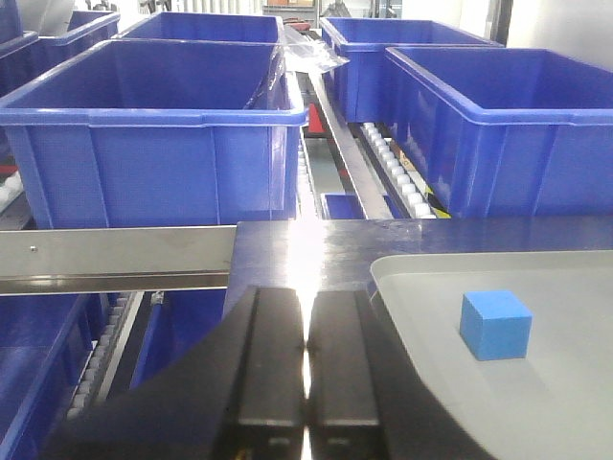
Q: how far away is the surface at (200,63) from the camera in this shot
(Unit: centimetres)
A: 89.2 centimeters
Q: Would you say the surface at (289,303) lies more than 20 centimeters from where the camera is? Yes or no?
A: no
Q: Check whether the distance from the camera to the surface at (355,152) is below 200 centimeters. Yes or no?
A: yes
Q: Please tell me the depth of the surface at (108,59) as seen from the camera. (Unit: centimetres)
A: 85.6 centimeters
Q: What's the camera depth reading for the surface at (423,200) in centimetres?
A: 69.2 centimeters
